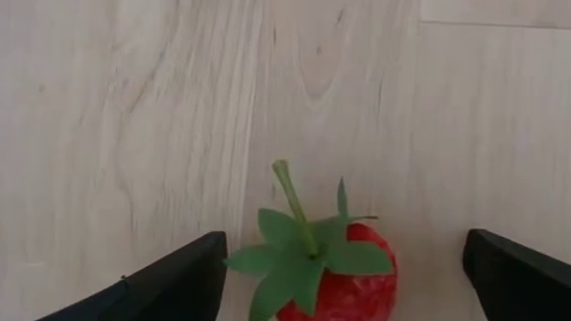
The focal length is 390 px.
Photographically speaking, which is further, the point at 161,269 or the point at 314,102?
the point at 314,102

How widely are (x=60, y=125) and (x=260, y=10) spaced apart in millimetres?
71

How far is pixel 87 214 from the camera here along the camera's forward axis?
0.12 meters

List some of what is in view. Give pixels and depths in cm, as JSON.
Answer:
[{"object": "small red strawberry", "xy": [329, 280], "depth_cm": 7.8}]

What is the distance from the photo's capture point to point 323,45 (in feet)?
0.38

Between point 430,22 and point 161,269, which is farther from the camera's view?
point 430,22

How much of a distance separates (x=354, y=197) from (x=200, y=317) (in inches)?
2.03

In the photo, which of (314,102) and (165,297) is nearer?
(165,297)

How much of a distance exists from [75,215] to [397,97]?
102mm

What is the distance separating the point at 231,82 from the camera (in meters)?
0.12

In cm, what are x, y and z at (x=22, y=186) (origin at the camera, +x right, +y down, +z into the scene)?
(-8.1, 0.8, 12.3)

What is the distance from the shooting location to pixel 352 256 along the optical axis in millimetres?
76

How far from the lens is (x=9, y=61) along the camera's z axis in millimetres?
128

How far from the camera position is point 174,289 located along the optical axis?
0.07 metres

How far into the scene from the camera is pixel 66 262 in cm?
11.9

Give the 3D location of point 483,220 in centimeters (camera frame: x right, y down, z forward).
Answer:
(5.5, 1.7, 10.4)

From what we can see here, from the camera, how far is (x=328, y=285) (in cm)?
7.7
